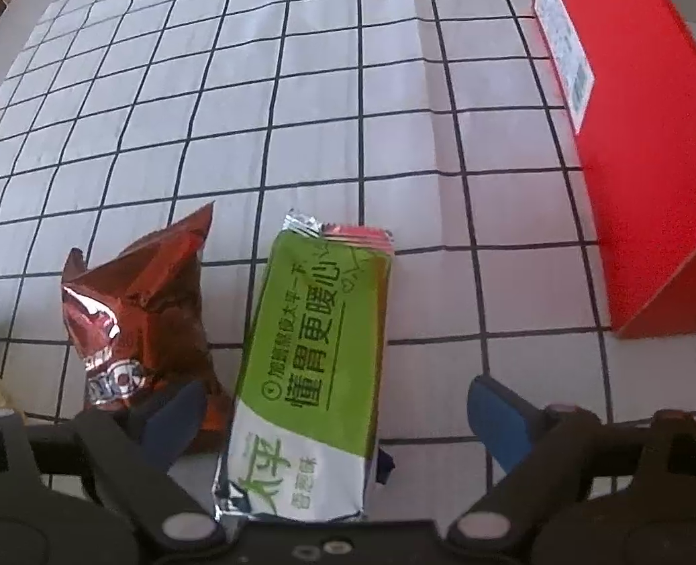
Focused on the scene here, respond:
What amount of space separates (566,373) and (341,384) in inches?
3.39

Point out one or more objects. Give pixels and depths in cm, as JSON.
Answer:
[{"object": "flat green foil bar", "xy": [317, 367], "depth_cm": 15.7}, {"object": "red cardboard box", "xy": [652, 132], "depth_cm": 12.8}]

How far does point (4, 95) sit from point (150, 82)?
0.169m

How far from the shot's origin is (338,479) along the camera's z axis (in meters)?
0.141

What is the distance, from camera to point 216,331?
0.206m

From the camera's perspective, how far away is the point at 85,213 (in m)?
0.248

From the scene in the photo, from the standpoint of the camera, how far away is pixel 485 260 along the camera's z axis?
198 millimetres

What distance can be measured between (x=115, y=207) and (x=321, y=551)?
238mm

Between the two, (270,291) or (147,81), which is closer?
(270,291)

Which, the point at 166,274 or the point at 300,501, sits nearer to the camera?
the point at 300,501

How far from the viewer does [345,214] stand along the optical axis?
0.716 ft

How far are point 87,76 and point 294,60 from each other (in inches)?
6.43

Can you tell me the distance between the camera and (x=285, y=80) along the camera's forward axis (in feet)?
0.853

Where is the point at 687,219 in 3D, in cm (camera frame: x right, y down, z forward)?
(9.2, -1.6, 11.1)

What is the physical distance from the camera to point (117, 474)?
2.61 inches

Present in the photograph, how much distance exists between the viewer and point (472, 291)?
0.194 m

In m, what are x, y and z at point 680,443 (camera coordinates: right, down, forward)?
(0.059, 0.029, 0.071)

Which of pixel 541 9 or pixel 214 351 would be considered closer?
pixel 214 351
